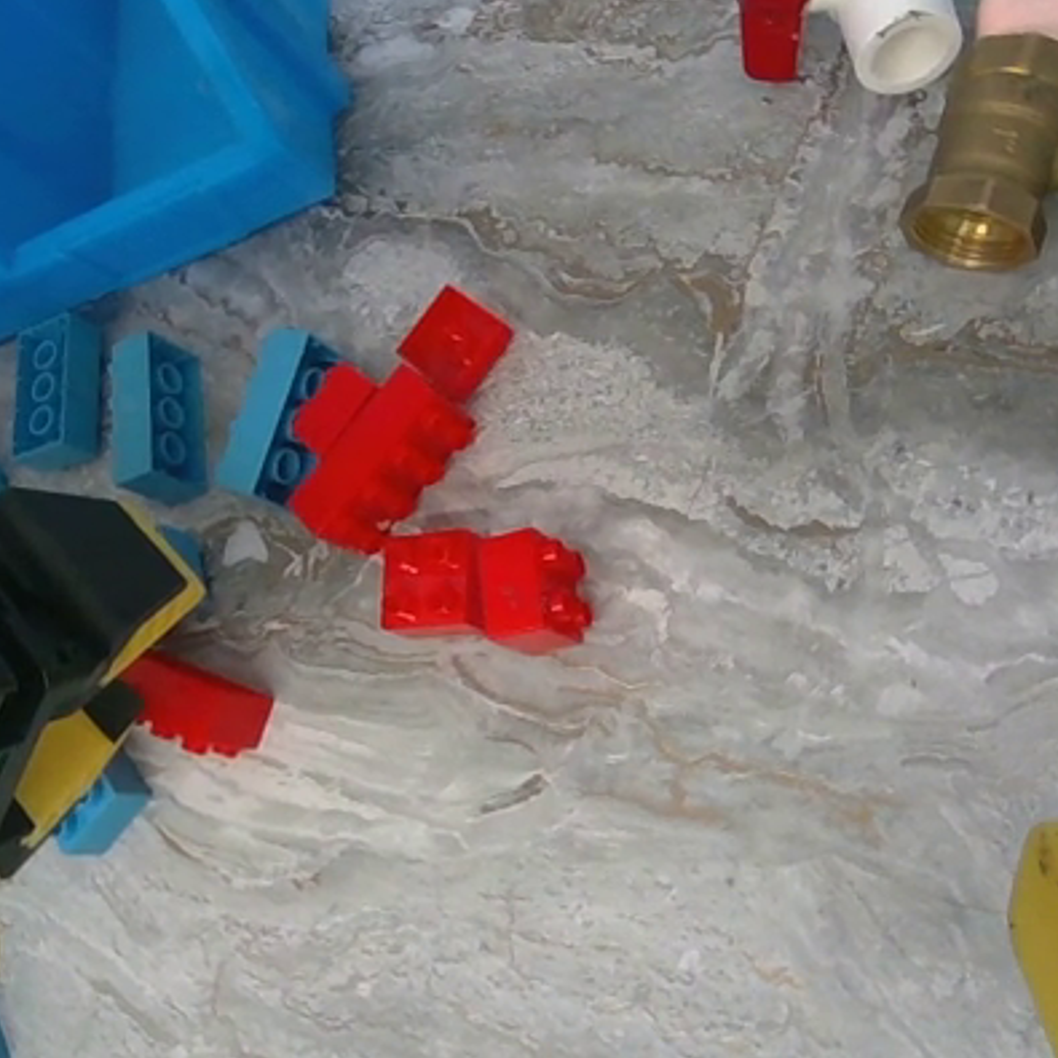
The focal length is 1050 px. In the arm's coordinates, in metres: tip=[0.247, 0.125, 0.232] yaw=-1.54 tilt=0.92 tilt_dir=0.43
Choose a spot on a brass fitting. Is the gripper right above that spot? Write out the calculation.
Brass fitting: at (1019, 89)
Where the gripper would land: (885, 884)
Offset right in the image ≈ 0.071 m
Offset up in the image ≈ 0.201 m
Image right, in the arm's axes = (cos(yaw), sin(yaw)) = (cos(-1.54), sin(-1.54)) = (0.031, -1.000)
Image up, in the arm's axes = (-sin(yaw), cos(yaw)) = (1.000, 0.031)
Move = offset right × image right + offset up × image up = 0.071 × (0.031, -1.000) + 0.201 × (1.000, 0.031) = (0.203, -0.065) m
Goal = tip + move = (0.247, 0.125) + (0.203, -0.065) = (0.450, 0.060) m
Distance to move = √(0.203² + (-0.065)²) = 0.213 m
Lined up (within 0.02 m)? 0.213 ≥ 0.02, so no
